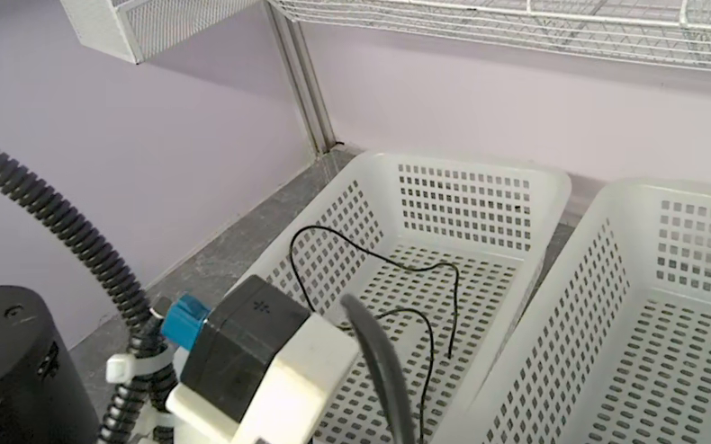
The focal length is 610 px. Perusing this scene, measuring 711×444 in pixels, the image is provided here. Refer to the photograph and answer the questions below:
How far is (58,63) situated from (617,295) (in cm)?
66.7

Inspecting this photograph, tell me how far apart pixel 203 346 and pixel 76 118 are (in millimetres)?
667

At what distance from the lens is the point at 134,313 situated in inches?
7.59

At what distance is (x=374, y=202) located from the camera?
72.8 centimetres

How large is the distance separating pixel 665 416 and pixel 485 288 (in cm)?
21.1

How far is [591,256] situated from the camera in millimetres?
523

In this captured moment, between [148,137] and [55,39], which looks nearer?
[55,39]

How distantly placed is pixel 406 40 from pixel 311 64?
225 mm

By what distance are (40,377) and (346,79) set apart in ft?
2.449

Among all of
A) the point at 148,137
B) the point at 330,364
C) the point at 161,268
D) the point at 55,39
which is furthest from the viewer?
the point at 161,268

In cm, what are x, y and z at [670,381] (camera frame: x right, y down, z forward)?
(26.5, 12.3, 50.1)

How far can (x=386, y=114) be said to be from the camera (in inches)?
34.84

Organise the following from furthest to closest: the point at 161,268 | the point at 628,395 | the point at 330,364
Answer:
1. the point at 161,268
2. the point at 628,395
3. the point at 330,364

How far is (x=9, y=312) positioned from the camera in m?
0.231

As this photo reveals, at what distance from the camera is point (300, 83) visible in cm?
96.2

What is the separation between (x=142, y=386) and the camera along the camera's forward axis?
201 millimetres

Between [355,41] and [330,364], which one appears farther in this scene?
[355,41]

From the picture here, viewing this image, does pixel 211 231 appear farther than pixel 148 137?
Yes

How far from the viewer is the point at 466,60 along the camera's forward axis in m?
0.715

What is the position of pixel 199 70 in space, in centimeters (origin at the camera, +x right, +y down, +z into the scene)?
(-21.5, -20.4, 85.7)

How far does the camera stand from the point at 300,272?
64.8 centimetres

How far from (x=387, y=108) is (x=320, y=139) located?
0.580ft

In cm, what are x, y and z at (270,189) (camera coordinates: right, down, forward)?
(-13.1, -5.5, 99.0)
